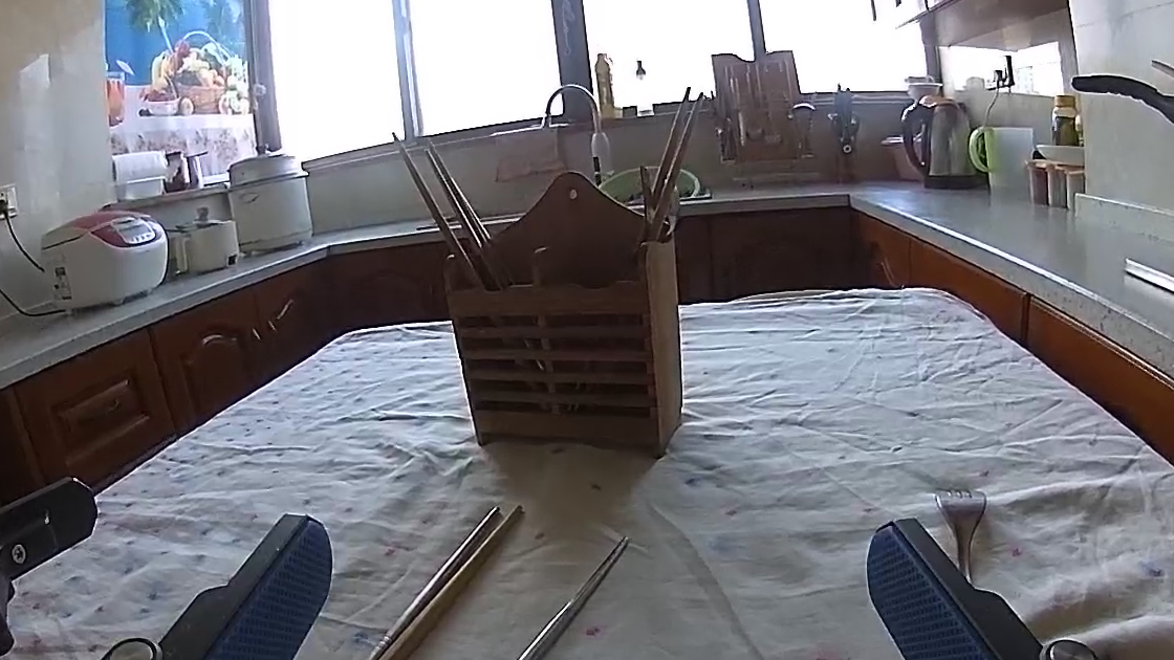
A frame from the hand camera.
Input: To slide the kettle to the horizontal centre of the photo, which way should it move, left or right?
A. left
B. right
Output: A. left
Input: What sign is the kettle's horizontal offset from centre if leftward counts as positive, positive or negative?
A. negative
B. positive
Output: A. negative
